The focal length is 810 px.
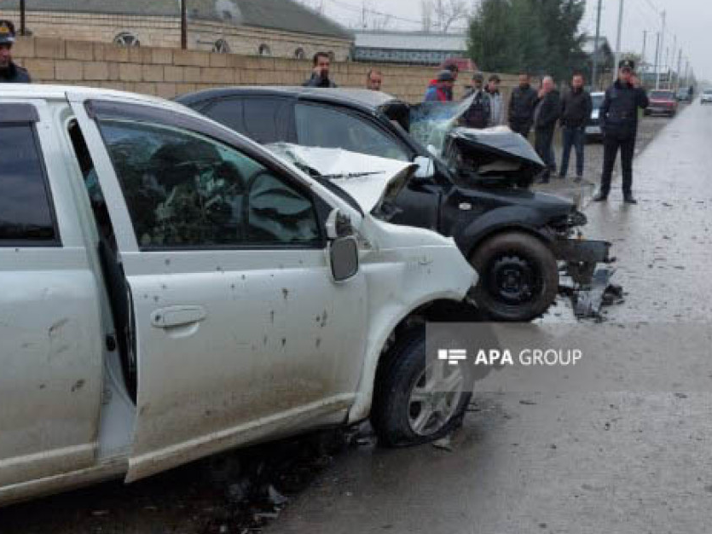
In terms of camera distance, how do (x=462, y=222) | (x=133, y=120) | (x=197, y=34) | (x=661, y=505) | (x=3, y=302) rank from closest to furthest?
(x=3, y=302), (x=133, y=120), (x=661, y=505), (x=462, y=222), (x=197, y=34)

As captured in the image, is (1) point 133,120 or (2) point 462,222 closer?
(1) point 133,120

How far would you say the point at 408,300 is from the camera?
3.88m

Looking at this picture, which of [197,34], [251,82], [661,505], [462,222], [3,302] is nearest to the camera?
[3,302]

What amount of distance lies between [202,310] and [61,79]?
6770 millimetres

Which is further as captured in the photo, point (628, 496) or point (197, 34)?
point (197, 34)

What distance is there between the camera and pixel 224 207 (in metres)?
3.25

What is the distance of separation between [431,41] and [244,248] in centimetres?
6660

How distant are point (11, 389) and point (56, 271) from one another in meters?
0.41

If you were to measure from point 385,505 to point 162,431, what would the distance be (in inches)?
45.9

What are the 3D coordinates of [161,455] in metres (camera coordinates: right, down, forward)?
(-0.73, 0.71, 3.04)

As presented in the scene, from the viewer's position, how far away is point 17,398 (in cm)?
266

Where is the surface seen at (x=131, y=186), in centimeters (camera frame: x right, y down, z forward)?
(-84, -30, 298)

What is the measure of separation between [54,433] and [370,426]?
6.76 ft

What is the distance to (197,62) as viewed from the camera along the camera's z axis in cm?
1095

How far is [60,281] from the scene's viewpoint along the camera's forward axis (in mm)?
2701

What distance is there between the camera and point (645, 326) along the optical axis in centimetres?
636

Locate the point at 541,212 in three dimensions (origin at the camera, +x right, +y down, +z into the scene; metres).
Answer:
(1.43, -0.42, 6.31)

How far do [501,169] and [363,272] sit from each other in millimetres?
3237

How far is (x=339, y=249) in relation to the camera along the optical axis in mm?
3471

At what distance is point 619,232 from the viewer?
33.0ft

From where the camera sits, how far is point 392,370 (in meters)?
4.01
